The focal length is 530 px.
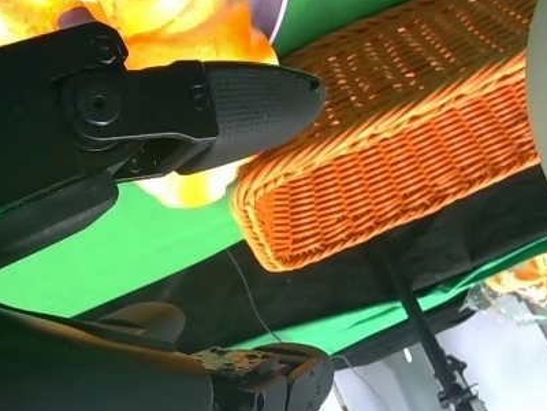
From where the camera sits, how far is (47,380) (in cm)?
5.7

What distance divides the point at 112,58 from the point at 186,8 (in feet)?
0.416

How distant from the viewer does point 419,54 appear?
0.306 metres

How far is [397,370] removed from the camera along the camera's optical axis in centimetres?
170.5

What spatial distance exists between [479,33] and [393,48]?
45mm

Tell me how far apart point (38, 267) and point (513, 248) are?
2.434ft

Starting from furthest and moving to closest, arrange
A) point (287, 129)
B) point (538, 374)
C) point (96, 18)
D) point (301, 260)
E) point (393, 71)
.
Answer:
point (538, 374)
point (301, 260)
point (393, 71)
point (96, 18)
point (287, 129)

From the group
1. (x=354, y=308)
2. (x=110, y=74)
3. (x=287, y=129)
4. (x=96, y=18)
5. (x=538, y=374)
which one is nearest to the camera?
(x=110, y=74)

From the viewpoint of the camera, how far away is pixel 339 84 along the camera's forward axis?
30.7 centimetres

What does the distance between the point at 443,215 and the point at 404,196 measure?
1.656 feet

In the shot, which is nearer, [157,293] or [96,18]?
[96,18]

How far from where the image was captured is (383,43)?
321mm

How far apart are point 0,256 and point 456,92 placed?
0.247m

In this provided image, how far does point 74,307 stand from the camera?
0.544 metres

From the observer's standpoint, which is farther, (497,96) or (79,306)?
(79,306)

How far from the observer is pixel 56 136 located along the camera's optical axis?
0.075 metres

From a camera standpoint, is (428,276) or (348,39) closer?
(348,39)

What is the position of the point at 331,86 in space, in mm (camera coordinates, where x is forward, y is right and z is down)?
(306, 32, -66)

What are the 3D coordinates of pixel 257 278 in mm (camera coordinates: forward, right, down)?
(905, -28, 125)

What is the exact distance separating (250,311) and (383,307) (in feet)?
0.717

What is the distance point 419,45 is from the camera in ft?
1.019

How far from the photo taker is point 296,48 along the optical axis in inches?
13.00

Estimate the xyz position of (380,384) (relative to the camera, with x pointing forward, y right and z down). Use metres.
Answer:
(1.807, 0.361, 0.606)
